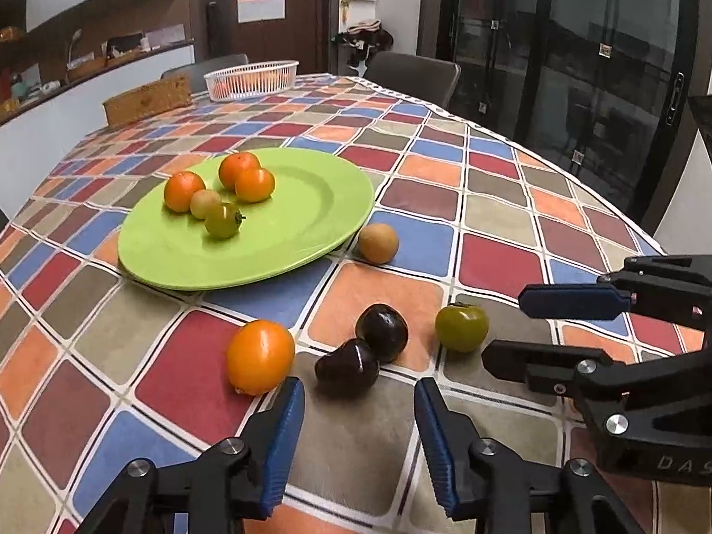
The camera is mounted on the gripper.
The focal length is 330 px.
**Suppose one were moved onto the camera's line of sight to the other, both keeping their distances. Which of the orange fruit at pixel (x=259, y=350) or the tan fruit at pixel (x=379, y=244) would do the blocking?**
the orange fruit

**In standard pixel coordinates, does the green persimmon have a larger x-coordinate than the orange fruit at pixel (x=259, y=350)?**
yes

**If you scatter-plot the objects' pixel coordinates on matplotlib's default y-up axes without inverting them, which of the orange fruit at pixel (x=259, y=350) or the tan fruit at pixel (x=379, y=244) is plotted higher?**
the orange fruit

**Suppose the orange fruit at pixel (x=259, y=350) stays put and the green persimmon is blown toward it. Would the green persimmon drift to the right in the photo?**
no

